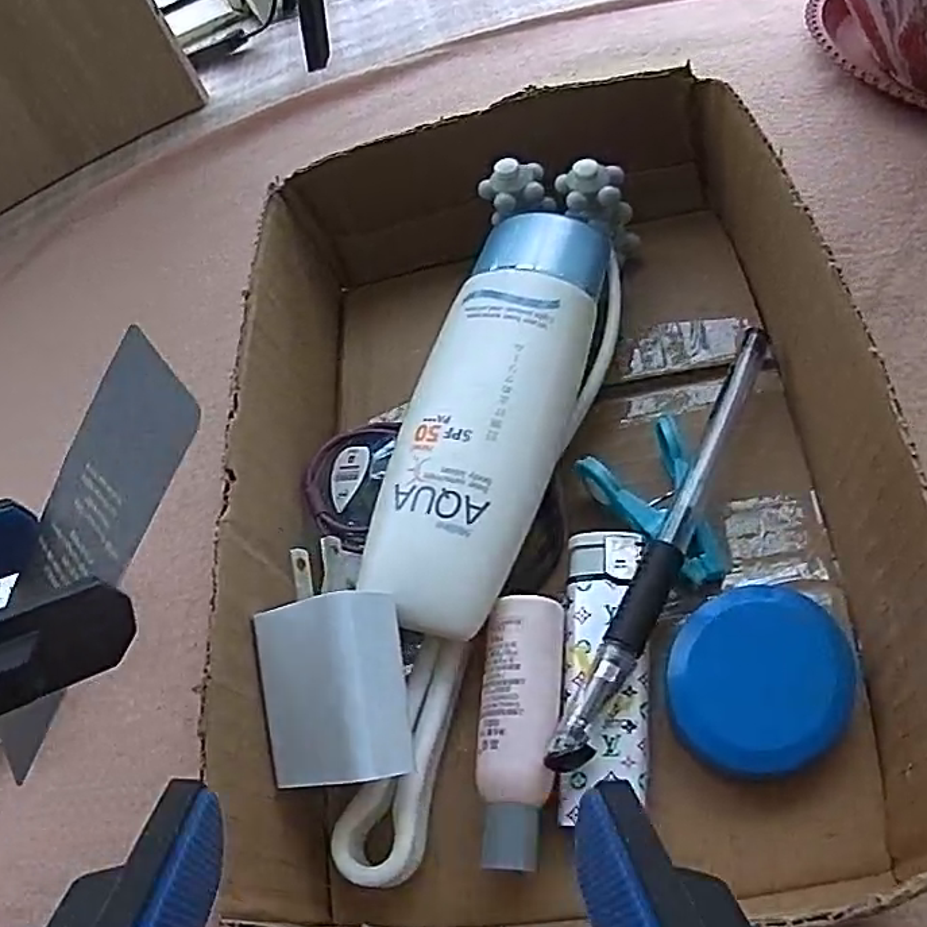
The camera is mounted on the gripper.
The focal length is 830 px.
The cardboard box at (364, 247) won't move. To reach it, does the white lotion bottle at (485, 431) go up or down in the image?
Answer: up
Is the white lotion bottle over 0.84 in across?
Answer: yes
